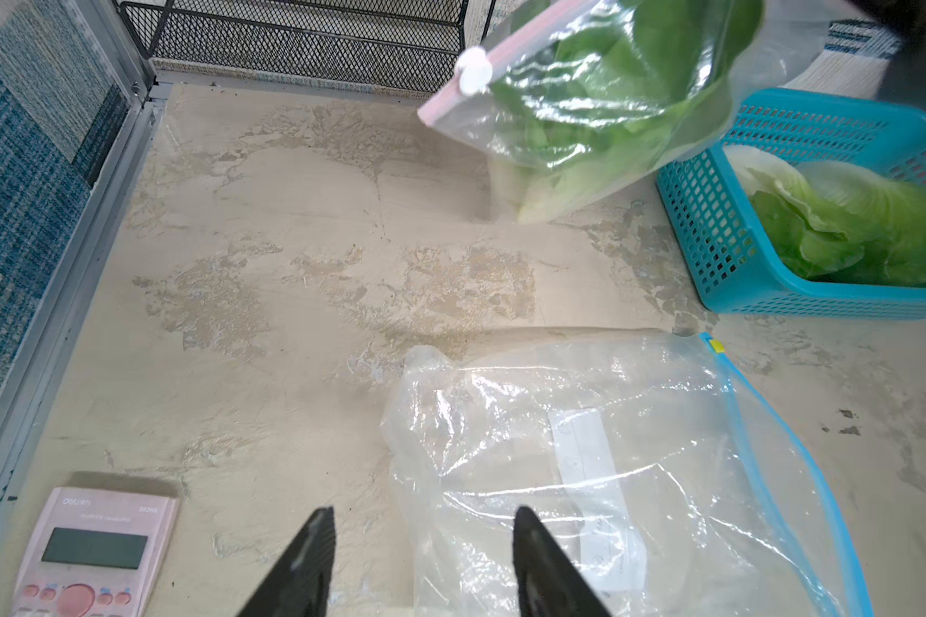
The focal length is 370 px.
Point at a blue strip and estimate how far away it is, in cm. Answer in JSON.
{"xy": [856, 589], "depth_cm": 30.8}
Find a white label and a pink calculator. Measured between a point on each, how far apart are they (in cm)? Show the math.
White label: pixel (613, 554), depth ≈ 29.5 cm
Pink calculator: pixel (95, 548), depth ≈ 24.2 cm
Gap in the image plane ≈ 37.3 cm
Depth gap = 29.5 - 24.2 = 5.3 cm
Straight-line distance = √(gap in the image plane² + depth gap²) = √(37.3² + 5.3²) = 37.7 cm
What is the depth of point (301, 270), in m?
0.36
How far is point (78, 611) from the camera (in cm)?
22.9
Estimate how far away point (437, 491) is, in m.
0.30
